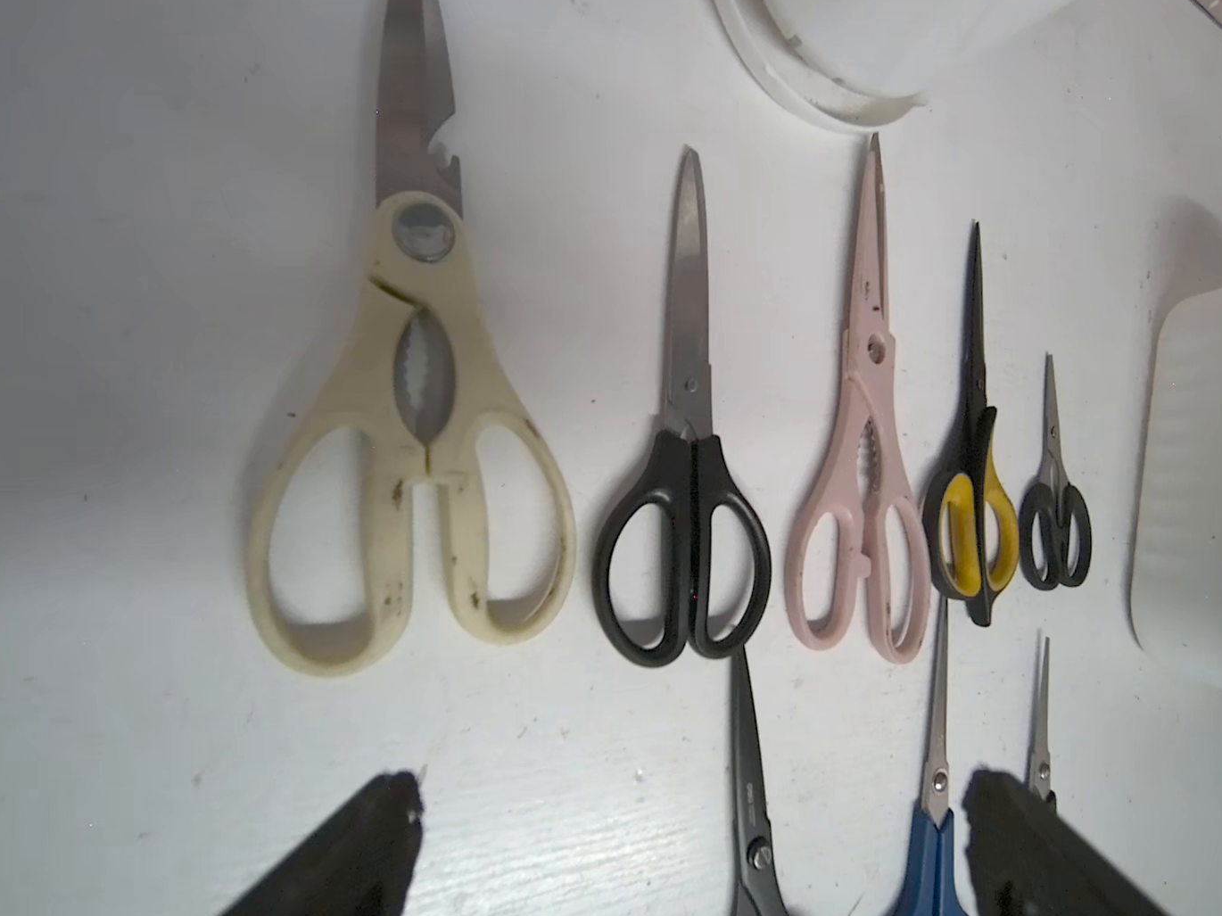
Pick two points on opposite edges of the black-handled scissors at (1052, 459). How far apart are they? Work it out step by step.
Real size ≈ 11.5 cm
Edges: (1049, 355), (1057, 584)
Apparent size = √((1057 − 1049)² + (584 − 355)²) = 229 px
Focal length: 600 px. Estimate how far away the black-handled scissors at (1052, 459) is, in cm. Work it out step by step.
Distance from the camera = focal length × real size / apparent size = 600 × 11.5 / 229 = 30.1 cm
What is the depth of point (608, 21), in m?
0.21
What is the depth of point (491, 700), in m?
0.18
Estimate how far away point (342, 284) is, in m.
0.17
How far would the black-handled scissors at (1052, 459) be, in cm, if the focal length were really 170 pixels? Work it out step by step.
Distance from the camera = focal length × real size / apparent size = 170 × 11.5 / 229 = 8.5 cm
